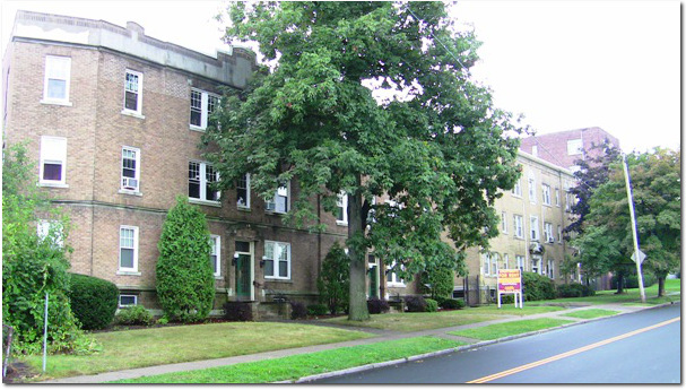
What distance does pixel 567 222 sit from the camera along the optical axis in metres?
54.4

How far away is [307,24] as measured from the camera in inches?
825

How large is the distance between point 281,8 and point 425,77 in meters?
5.60

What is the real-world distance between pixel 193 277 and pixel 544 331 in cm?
1286

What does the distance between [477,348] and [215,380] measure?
892cm

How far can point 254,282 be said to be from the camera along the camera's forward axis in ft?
86.4

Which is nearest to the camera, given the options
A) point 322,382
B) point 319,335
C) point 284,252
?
point 322,382

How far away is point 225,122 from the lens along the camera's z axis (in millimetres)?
23564

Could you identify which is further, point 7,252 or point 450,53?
point 450,53

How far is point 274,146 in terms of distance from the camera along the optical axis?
2094 cm

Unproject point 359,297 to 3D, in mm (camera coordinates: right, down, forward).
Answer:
(639, 3880, 22941)

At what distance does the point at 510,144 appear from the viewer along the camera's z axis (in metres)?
21.9

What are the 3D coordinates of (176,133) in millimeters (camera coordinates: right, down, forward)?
(-6683, -2456, 24457)

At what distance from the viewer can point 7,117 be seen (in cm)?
2209

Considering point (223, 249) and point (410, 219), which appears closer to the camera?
point (410, 219)

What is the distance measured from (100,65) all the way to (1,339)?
13948 mm

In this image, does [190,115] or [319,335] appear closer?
[319,335]

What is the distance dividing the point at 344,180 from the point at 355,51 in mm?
4137

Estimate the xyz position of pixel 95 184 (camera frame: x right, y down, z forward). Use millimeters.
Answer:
(-8824, -363, 21680)

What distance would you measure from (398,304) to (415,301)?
4.24ft

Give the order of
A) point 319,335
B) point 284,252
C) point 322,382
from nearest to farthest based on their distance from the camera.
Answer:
point 322,382 → point 319,335 → point 284,252

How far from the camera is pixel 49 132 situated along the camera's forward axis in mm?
21414

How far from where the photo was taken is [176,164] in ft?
79.8
